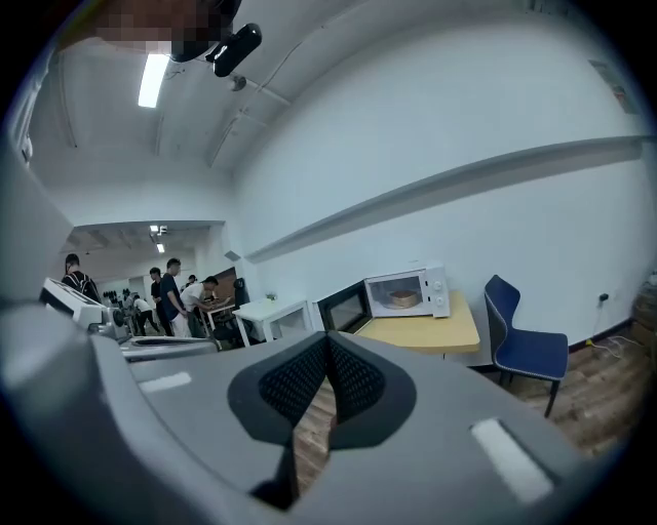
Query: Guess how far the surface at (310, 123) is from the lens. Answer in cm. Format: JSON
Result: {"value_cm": 129.8}
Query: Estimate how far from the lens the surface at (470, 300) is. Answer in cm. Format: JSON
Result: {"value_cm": 82.1}
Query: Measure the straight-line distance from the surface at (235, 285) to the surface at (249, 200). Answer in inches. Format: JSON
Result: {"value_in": 57.7}
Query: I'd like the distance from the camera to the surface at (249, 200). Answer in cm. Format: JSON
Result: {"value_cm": 213.5}
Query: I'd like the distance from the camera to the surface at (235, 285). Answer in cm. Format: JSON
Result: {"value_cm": 246.8}
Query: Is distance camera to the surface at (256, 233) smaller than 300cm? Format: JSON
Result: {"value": true}
